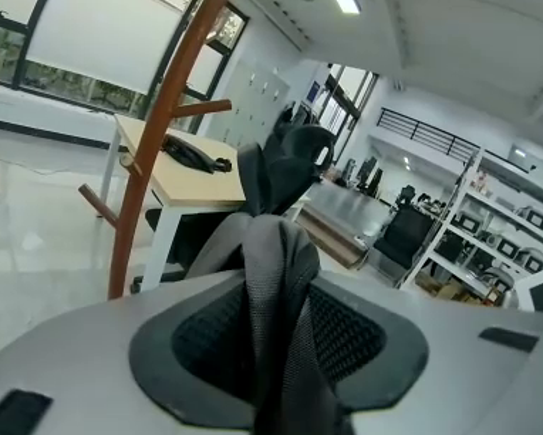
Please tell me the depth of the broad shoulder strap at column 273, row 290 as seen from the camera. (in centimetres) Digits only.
10.6
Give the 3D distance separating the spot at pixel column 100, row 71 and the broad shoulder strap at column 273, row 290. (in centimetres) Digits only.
299.2
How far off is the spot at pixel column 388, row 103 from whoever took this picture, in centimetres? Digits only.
381.5
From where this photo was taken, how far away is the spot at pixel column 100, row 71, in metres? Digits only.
1.664
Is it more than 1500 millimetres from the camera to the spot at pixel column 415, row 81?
Yes.
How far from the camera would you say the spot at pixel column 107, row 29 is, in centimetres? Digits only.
139.2
